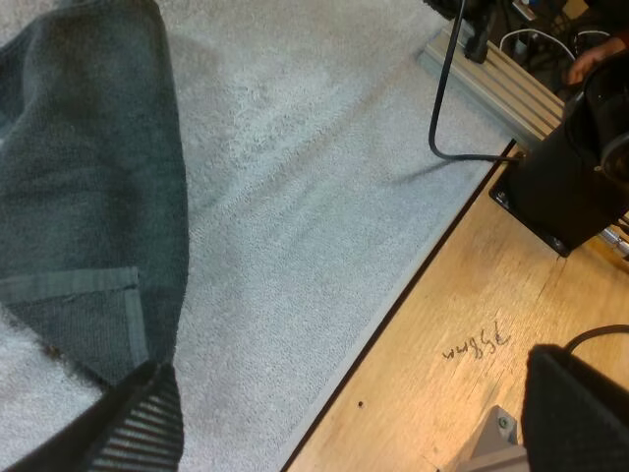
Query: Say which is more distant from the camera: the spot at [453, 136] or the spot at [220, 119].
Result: the spot at [453, 136]
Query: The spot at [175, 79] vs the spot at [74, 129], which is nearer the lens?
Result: the spot at [74, 129]
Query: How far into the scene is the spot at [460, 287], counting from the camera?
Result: 19.3 inches
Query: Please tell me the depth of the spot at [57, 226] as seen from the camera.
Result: 13.9 inches
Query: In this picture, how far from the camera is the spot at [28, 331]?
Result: 14.0 inches
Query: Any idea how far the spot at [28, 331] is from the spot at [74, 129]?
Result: 5.1 inches
